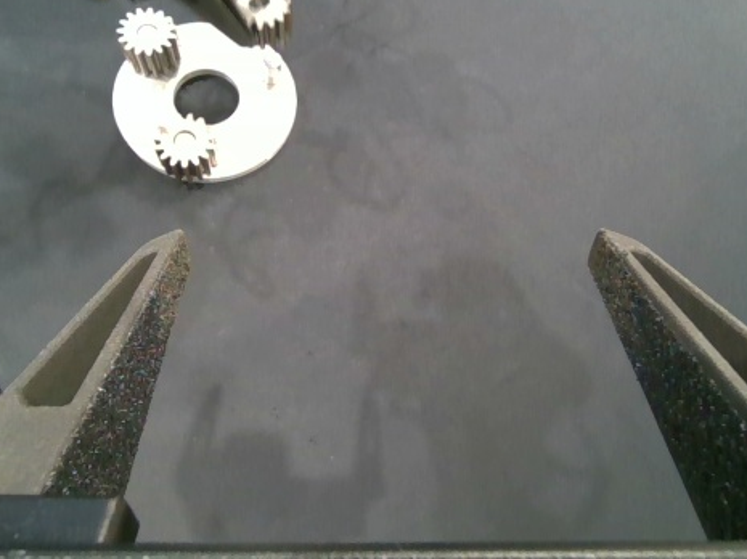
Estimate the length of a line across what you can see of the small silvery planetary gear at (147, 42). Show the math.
Physical size ~ 4.1 cm
Opposite edges: (119, 42), (175, 42)
Size in pixels = 175 - 119 = 56 px
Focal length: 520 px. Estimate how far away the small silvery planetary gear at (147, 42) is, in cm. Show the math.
Distance = focal length * physical size / size in pixels = 520 * 4.1 / 56 = 38.1 cm
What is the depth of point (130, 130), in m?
0.387
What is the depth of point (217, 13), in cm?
28.2
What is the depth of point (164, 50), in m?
0.373
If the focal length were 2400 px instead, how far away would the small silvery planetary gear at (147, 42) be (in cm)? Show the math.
Distance = focal length * physical size / size in pixels = 2400 * 4.1 / 56 = 175.7 cm
